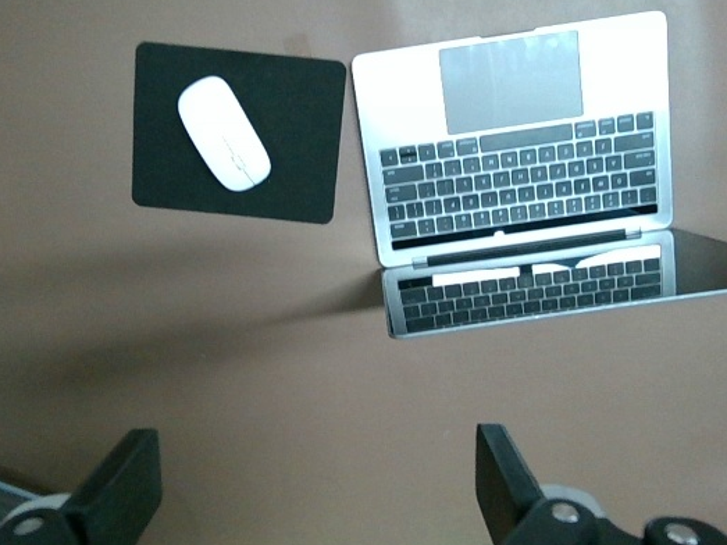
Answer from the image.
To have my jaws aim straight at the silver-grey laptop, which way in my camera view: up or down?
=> Up
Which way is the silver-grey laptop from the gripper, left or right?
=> Right
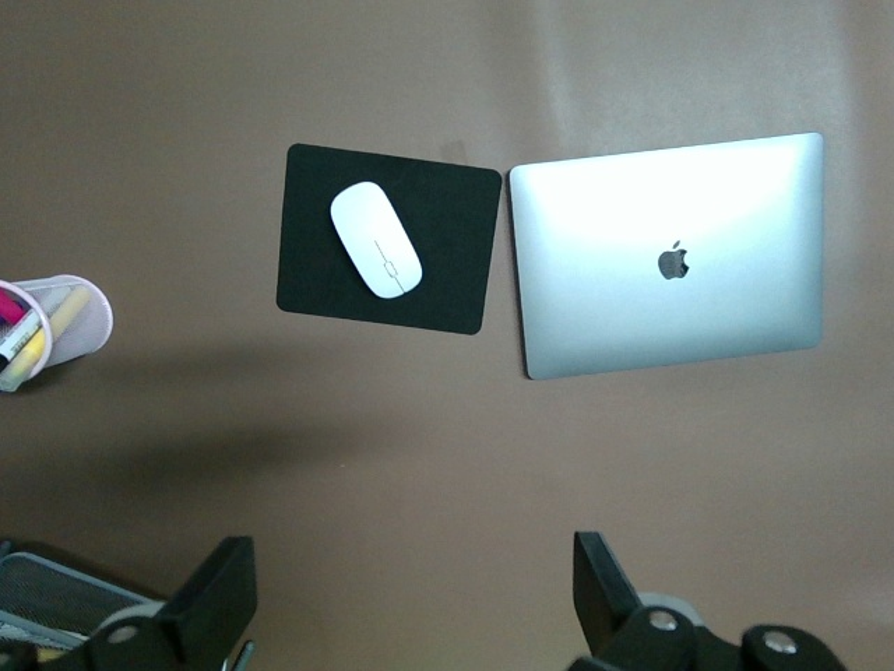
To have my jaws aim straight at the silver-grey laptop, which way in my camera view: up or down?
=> Up
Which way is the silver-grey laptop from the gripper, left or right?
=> Right
